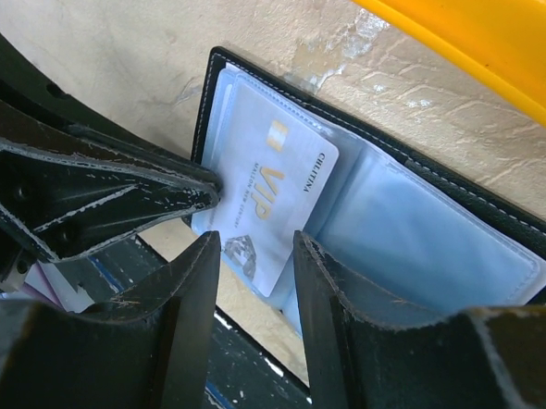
Suppose a robot drags the card holder at pixel (412,228) a little to the left. Relative to the image, is that toward the centre or away from the centre? Format: JSON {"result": "toward the centre"}
Would tapping the card holder at pixel (412,228) from the right move it closer to the middle of the image? Format: JSON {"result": "yes"}
